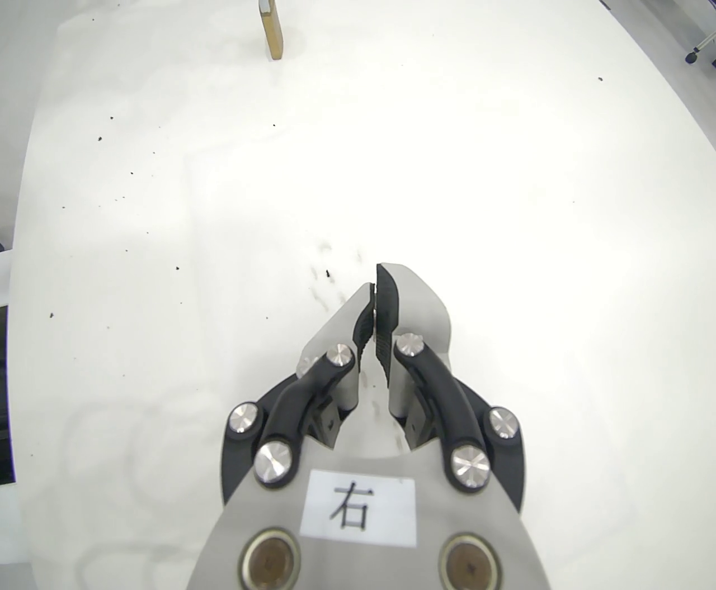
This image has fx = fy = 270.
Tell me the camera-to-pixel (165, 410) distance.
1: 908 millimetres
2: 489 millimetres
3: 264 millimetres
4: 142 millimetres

4

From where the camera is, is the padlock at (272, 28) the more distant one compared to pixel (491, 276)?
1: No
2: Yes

2

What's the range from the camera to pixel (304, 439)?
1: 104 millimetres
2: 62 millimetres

2

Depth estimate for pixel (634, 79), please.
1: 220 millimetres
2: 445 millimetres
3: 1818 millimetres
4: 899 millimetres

1

